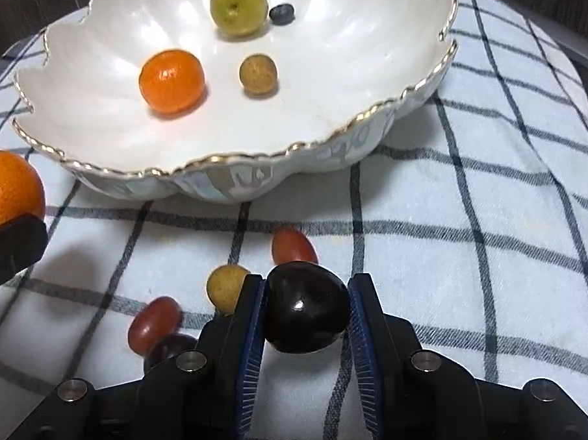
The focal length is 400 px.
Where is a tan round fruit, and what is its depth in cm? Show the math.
Pixel: (259, 74)
Opposite edges: (258, 54), (258, 96)
Apparent span = 96 - 54 = 42 px
Real span ≈ 2.8 cm
Depth = focal length · real span / apparent span = 400 · 2.8 / 42 = 26.7 cm
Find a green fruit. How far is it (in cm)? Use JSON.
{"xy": [237, 1], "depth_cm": 28.8}
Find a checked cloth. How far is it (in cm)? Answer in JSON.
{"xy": [494, 227], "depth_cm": 18.6}
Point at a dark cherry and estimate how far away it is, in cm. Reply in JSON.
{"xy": [309, 305], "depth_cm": 10.8}
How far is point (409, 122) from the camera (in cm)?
24.3
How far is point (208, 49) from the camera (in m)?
0.310
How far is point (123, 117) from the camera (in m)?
0.259
